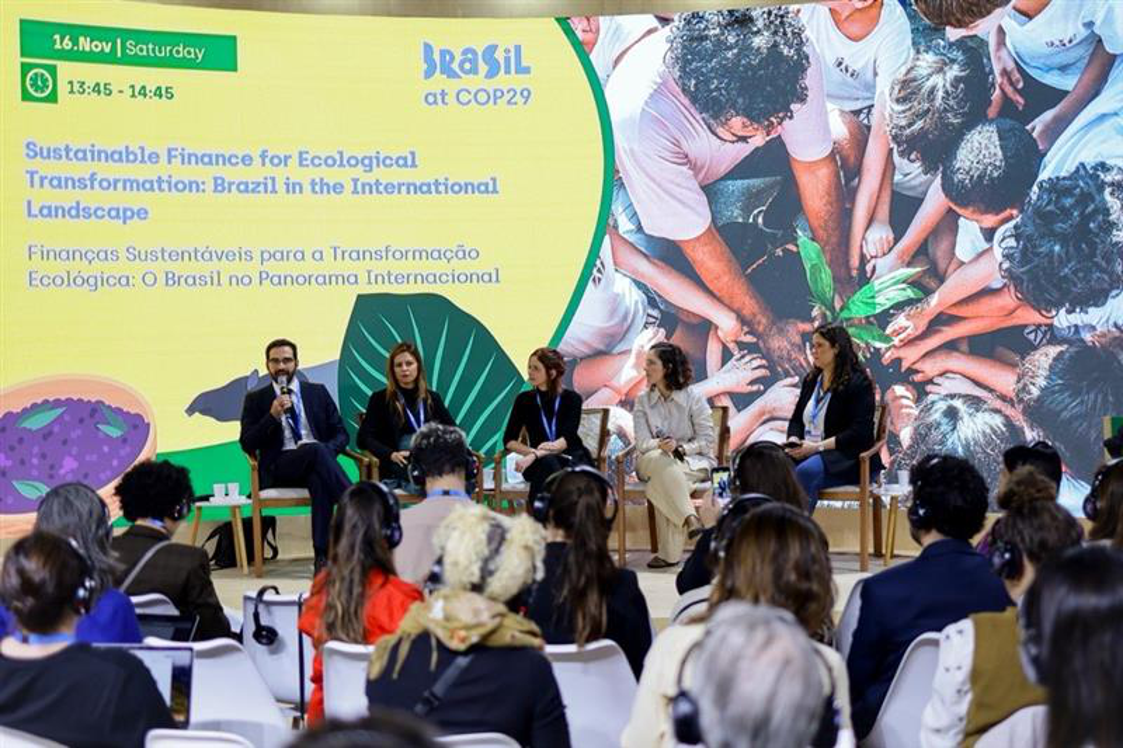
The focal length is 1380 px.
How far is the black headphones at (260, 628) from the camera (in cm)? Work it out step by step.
Edges: (265, 585), (265, 646)
Actual size ≈ 15.9 cm
Apparent size = 646 − 585 = 61 px
Distance = focal length × actual size / apparent size = 1380 × 15.9 / 61 = 359.7 cm
